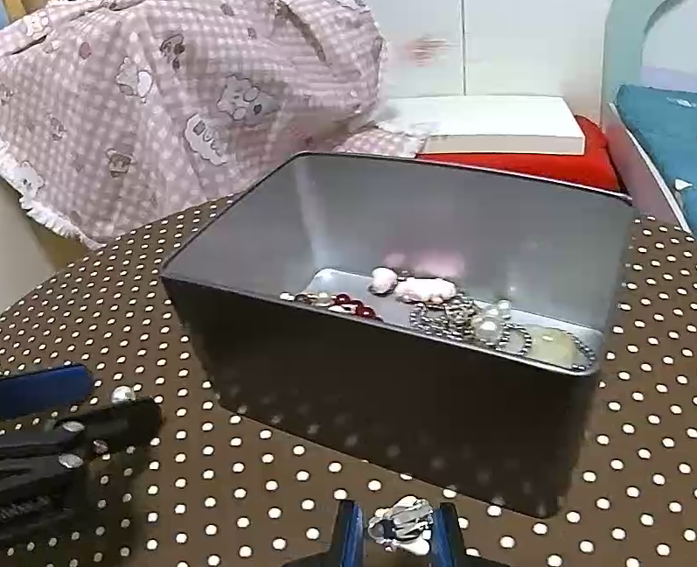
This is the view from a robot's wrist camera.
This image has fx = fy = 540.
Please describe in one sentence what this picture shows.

A gripper holds a small shiny silver item in front of an open grey box containing beads and trinkets, with a pink checked cloth in the background.

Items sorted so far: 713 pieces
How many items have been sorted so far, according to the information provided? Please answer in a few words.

713 pieces

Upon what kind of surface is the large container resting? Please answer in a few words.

A brown surface with white dots

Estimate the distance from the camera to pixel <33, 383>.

20.5 cm

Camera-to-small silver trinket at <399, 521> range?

12.6 cm

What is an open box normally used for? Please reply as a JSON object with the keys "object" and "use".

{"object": "open box", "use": "holding and storing items"}

